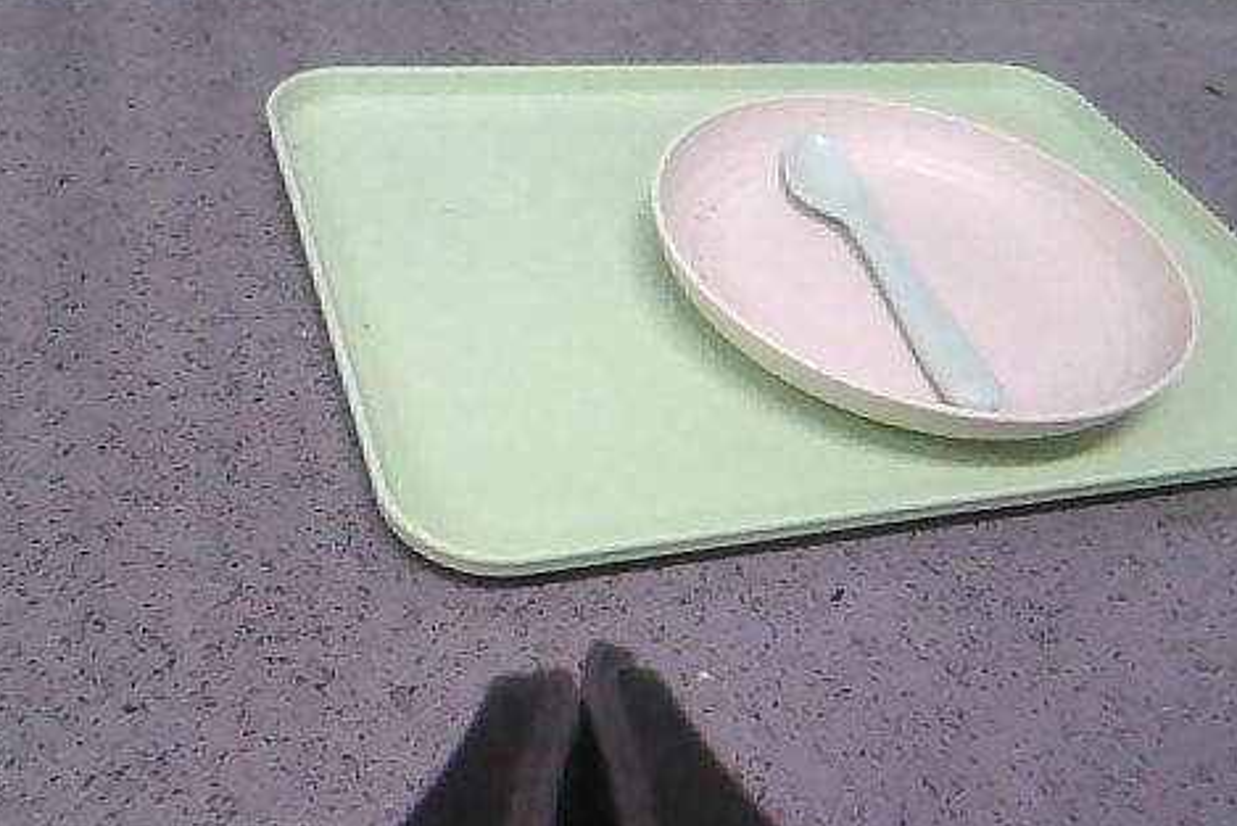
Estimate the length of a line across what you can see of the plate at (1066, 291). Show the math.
Physical size: about 19.3 cm
Edge pixels: (655, 180), (1188, 358)
Size in pixels = sqrt((1188 - 655)^2 + (358 - 180)^2) = 562 px
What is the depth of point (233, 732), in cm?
31.1
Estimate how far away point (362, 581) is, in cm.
35.0
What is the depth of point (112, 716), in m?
0.310
